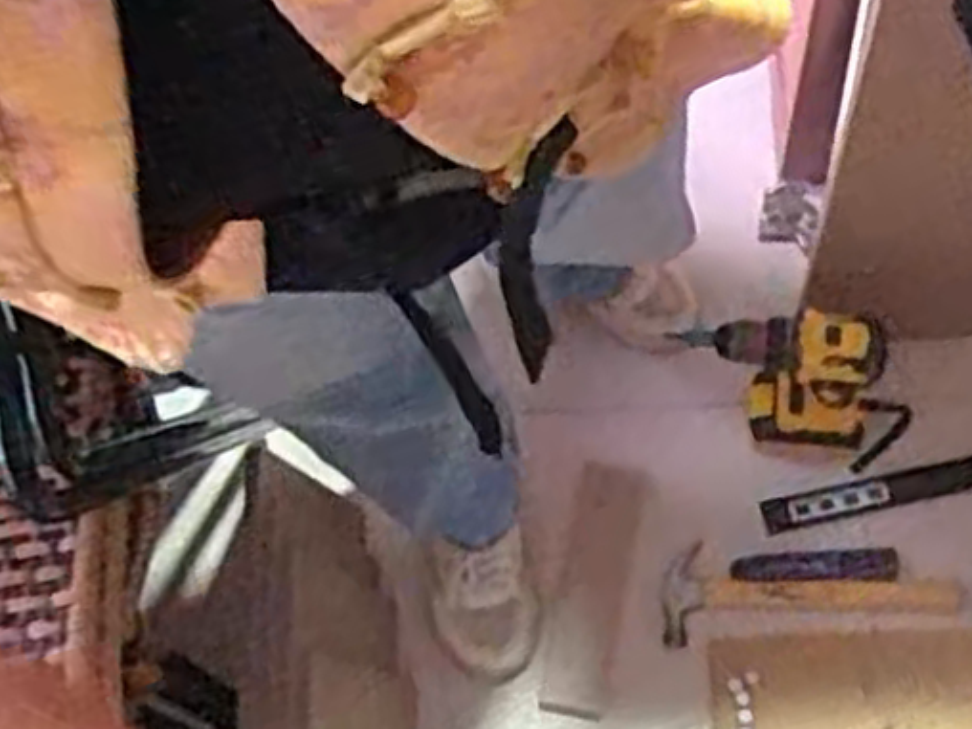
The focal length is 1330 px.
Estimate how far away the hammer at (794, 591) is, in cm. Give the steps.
Edges: (662, 623), (962, 587)
Real size across the view ≈ 29.0 cm
Apparent size = sqrt((962 - 662)^2 + (623 - 587)^2) = 302 px
Distance from the camera = focal length * real size / apparent size = 1330 * 29.0 / 302 = 127.7 cm
